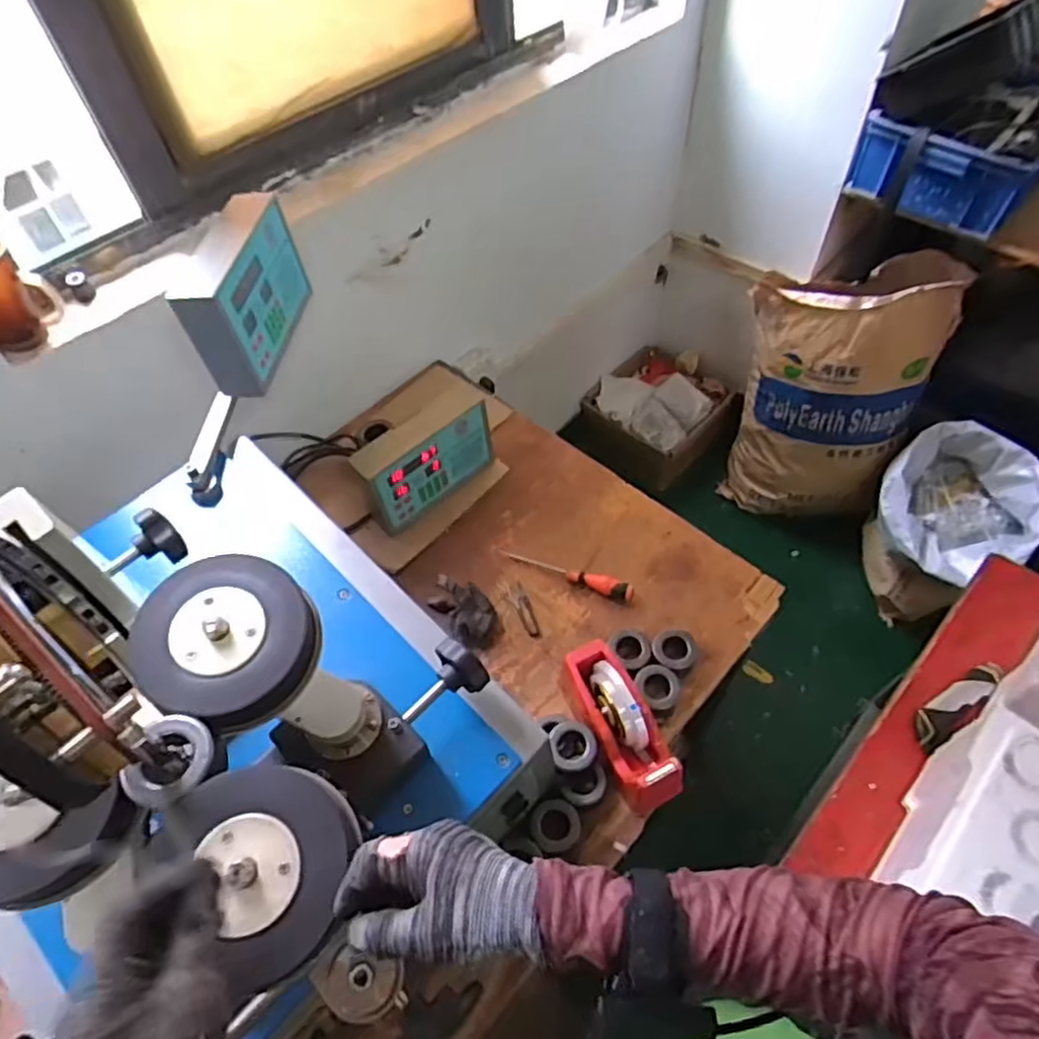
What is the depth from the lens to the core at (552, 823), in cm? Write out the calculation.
Opposite edges: (555, 797), (555, 856)
Actual size across the line of sight ≈ 7.1 cm
Size in pixels = 856 - 797 = 59 px
Focal length ≈ 660 px
Distance from the camera = focal length × actual size / size in pixels = 660 × 7.1 / 59 = 79.4 cm
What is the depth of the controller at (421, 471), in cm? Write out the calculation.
Opposite edges: (369, 496), (488, 417)
Actual size across the line of sight ≈ 23.0 cm
Size in pixels = √((488 - 369)² + (496 - 417)²) = 143 px
Distance from the camera = focal length × actual size / size in pixels = 660 × 23.0 / 143 = 106.2 cm
